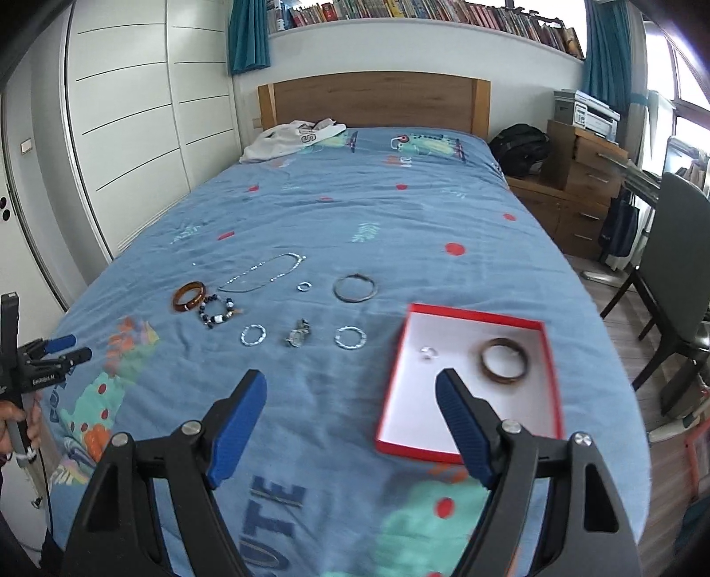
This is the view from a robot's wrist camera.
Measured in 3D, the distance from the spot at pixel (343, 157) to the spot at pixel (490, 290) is 1014mm.
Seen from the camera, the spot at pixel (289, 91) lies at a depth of 1446mm.
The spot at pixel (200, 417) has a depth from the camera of 293mm.
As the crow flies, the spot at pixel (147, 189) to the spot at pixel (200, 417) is 1382mm.
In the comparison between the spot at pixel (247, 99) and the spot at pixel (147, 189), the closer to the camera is the spot at pixel (147, 189).
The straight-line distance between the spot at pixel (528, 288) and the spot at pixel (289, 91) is 1895mm.
